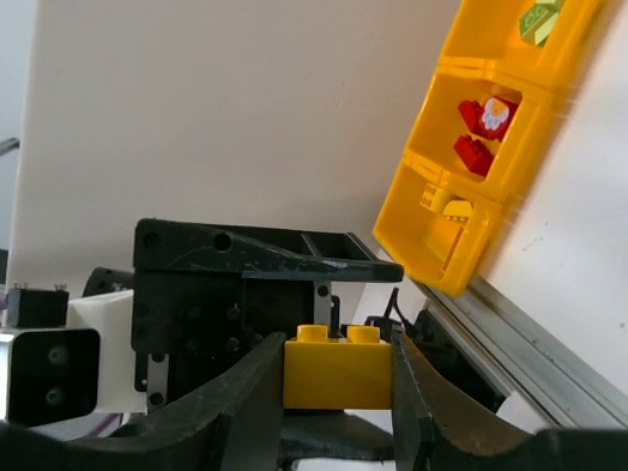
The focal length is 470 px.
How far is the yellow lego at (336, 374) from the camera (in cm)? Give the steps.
Physical span ≈ 2.0 cm
Opposite edges: (336, 408), (338, 340)
Span in the image = √((338 - 336)² + (408 - 340)²) = 68 px
Distance = focal length · physical span / span in the image = 470 · 2.0 / 68 = 13.8 cm
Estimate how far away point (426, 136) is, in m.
0.63
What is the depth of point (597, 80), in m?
0.45
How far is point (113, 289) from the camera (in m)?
0.27
